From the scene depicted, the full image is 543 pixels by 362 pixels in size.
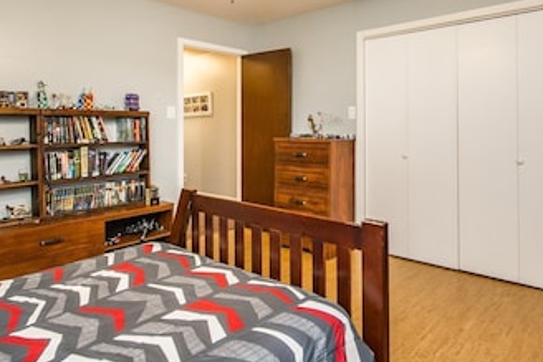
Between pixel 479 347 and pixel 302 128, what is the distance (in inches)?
107

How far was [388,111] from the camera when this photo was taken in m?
3.36

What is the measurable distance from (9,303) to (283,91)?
3.09m

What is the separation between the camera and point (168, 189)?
13.5ft

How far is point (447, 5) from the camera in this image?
2.78 metres

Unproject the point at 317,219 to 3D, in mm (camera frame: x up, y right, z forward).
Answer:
(-137, 203, 1574)

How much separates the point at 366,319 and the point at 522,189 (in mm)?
1956

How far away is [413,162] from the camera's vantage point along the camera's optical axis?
128 inches

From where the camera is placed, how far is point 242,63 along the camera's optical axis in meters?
4.61

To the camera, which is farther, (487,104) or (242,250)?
(487,104)

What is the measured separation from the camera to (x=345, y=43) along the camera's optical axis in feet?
11.9

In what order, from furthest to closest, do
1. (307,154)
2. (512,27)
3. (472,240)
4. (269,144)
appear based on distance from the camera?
(269,144)
(307,154)
(472,240)
(512,27)

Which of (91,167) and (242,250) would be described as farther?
(91,167)

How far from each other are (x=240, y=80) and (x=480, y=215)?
10.2ft

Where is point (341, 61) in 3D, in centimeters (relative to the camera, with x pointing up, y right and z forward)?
(122, 74, 368)

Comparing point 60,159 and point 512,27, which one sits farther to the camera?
point 60,159

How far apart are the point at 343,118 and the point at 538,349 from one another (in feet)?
8.05

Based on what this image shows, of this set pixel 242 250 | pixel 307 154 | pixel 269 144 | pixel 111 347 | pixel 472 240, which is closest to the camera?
pixel 111 347

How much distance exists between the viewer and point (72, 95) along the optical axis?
11.3 ft

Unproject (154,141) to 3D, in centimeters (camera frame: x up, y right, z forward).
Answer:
(43, -105, 394)

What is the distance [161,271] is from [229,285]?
0.35 meters

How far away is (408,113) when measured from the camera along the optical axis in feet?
10.5

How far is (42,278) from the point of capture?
1816mm
